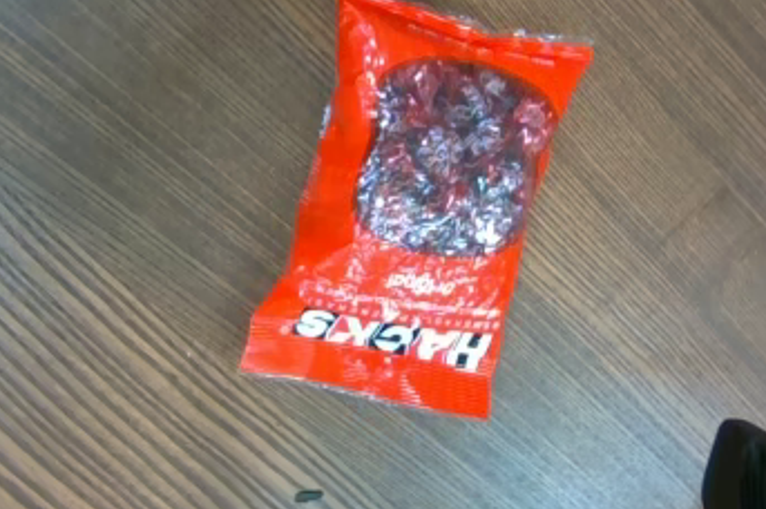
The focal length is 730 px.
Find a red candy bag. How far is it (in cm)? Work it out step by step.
Location: (376, 324)
Edges: (366, 393), (465, 22)
Apparent size = sqrt((465 - 366)^2 + (393 - 22)^2) = 384 px
True size: about 15.9 cm
Depth = focal length * true size / apparent size = 730 * 15.9 / 384 = 30.2 cm
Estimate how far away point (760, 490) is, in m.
0.082
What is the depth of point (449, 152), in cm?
28.0
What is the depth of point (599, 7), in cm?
31.6
